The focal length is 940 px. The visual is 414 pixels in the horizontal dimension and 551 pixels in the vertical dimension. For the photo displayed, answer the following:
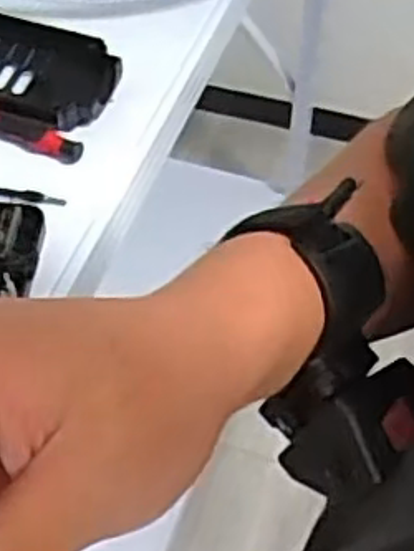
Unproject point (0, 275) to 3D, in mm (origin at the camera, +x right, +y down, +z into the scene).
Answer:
(-138, 0, 622)

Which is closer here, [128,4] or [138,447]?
[138,447]

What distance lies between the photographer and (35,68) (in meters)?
0.755

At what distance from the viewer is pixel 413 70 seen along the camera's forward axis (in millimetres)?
1488

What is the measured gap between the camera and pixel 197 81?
872mm

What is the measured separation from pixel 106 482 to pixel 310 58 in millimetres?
1340

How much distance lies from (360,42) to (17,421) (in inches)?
50.74

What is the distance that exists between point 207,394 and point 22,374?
54 mm

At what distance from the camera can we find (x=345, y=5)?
1361 millimetres

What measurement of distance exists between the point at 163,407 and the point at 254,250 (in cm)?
8.8

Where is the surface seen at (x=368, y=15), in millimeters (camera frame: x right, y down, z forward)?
(240, -386, 1384)

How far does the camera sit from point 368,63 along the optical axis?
1462 millimetres

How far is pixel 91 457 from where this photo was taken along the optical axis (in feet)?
0.770

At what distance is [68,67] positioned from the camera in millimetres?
753

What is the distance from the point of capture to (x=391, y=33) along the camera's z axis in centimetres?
142.3

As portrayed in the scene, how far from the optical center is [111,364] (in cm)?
24.0

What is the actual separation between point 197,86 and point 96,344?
67.0 centimetres

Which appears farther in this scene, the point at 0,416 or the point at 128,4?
the point at 128,4

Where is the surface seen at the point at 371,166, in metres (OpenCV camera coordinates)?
(0.069, -0.046, 0.398)
